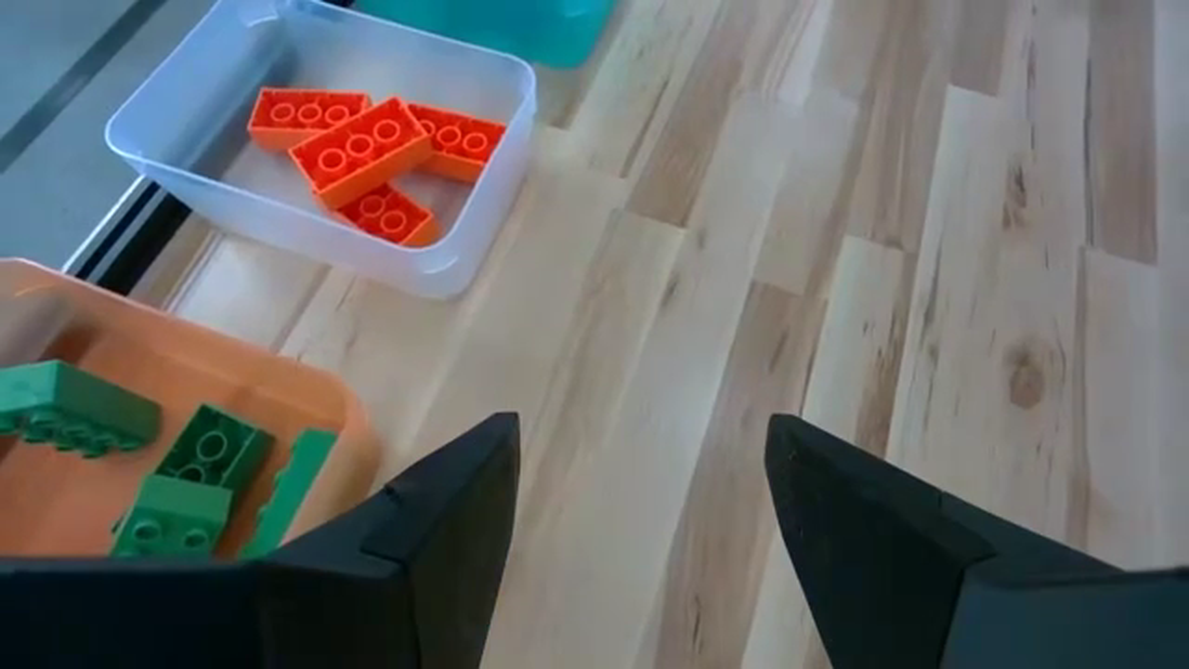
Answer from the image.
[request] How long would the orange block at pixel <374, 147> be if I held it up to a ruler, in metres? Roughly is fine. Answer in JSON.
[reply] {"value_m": 0.06}
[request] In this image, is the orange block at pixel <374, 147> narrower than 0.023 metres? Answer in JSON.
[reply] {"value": false}
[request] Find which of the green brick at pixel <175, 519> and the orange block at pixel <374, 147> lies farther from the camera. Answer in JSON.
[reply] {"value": "orange block"}
